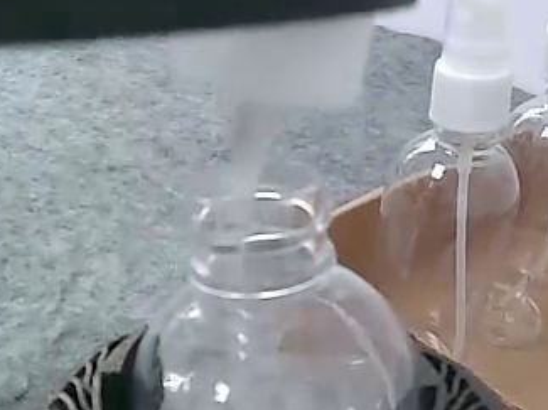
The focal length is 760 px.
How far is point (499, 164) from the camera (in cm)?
22.9
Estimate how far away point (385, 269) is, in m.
0.316
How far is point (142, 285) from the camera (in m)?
0.309
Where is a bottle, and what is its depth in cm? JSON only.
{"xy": [471, 83], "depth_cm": 21.1}
